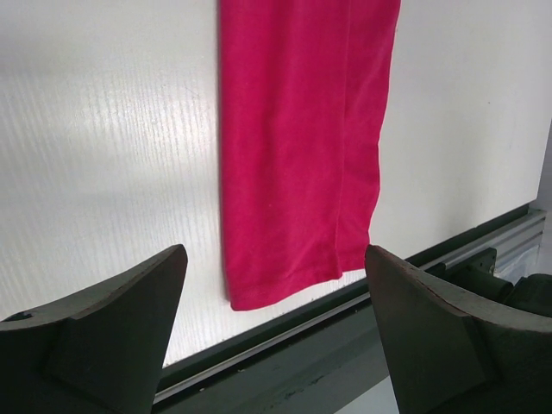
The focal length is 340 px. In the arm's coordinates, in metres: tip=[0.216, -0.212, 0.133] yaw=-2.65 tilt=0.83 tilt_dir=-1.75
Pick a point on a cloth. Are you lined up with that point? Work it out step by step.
Cloth: at (305, 64)
Going straight down, the gripper lands at: (176, 203)
Error right in the picture ~ 0.111 m
Error up in the picture ~ 0.103 m
Picture right, in the arm's axes = (cos(yaw), sin(yaw)) = (cos(-2.65), sin(-2.65)) = (-0.882, -0.472)
Picture up, in the arm's axes = (-sin(yaw), cos(yaw)) = (0.472, -0.882)
Move = error right * picture right + error up * picture up = 0.111 * (-0.882, -0.472) + 0.103 * (0.472, -0.882) = (-0.049, -0.143) m
New position = tip + move = (0.216, -0.212) + (-0.049, -0.143) = (0.167, -0.355) m
Distance to move = sqrt((-0.049)**2 + (-0.143)**2) = 0.151 m
Lined up (within 0.02 m)? 0.151 >= 0.02, so no
